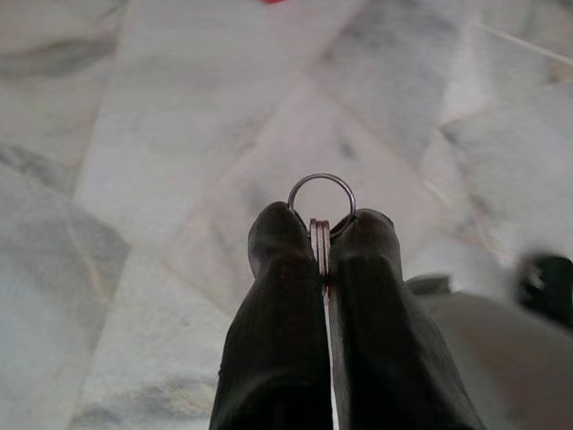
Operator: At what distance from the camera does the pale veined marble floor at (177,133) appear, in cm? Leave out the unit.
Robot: 64
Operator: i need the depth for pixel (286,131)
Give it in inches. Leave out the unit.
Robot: 24
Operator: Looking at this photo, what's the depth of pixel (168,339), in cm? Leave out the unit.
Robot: 63
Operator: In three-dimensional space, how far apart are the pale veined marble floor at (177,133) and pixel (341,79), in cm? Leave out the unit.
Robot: 28
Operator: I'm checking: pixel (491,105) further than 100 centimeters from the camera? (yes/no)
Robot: No
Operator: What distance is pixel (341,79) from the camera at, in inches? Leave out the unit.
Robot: 24
